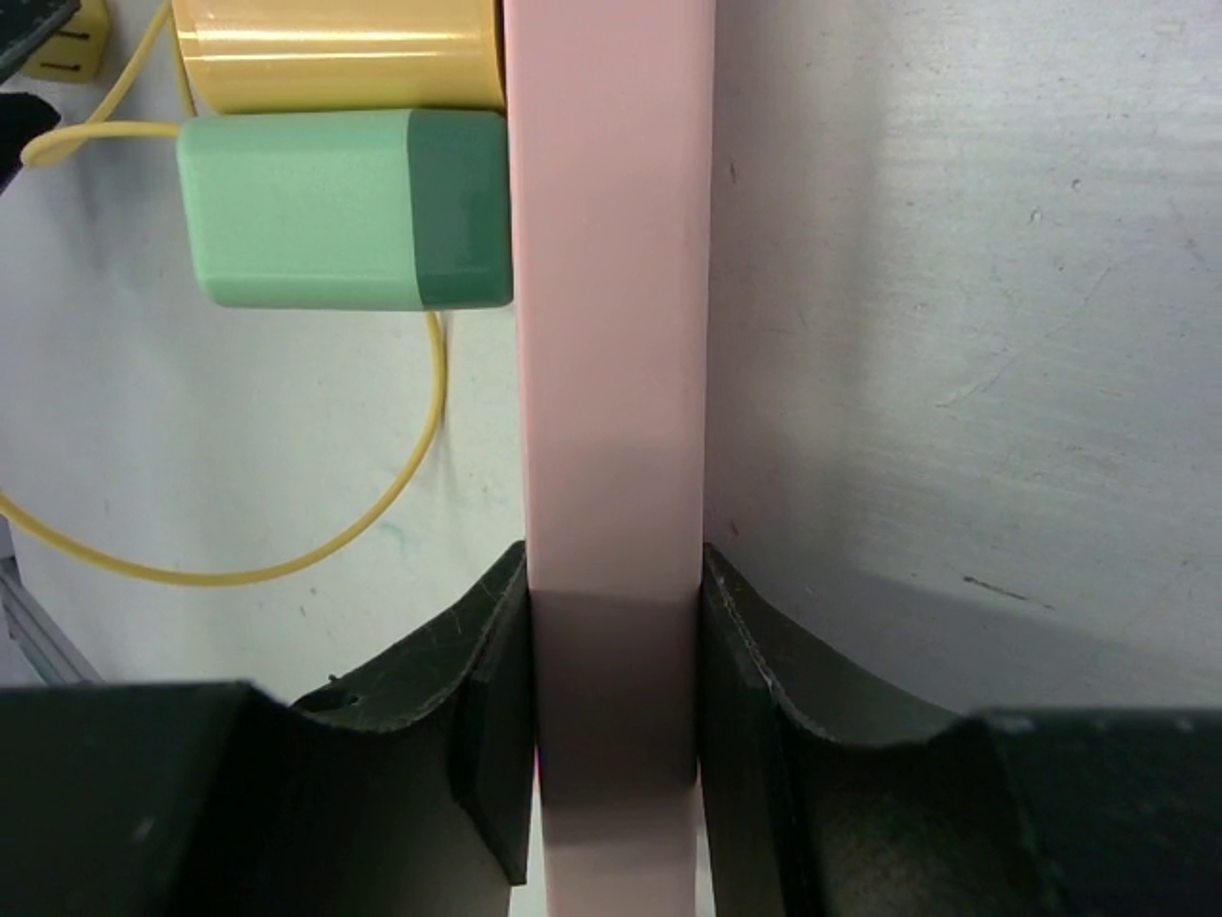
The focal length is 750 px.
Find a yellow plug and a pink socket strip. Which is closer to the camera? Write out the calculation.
Yellow plug: at (73, 46), depth ≈ 27.3 cm
Pink socket strip: at (608, 287), depth ≈ 10.0 cm
Depths: 10.0 < 27.3
Closer: pink socket strip
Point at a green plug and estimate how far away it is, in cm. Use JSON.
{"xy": [342, 207], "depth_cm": 10.0}
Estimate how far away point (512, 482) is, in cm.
18.1
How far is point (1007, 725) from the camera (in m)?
0.036
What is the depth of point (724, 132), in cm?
12.6
